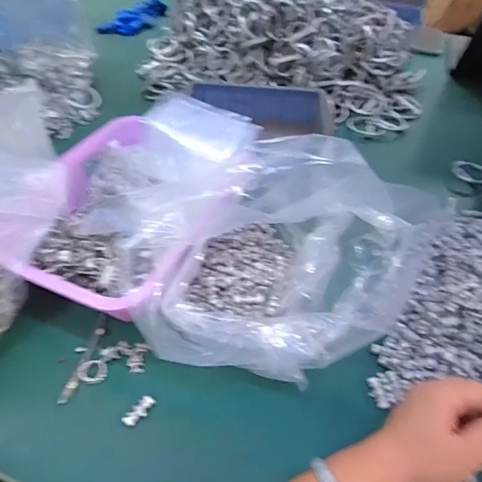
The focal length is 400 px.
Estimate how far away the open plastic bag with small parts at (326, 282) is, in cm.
43.8
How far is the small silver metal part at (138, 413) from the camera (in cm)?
38.4
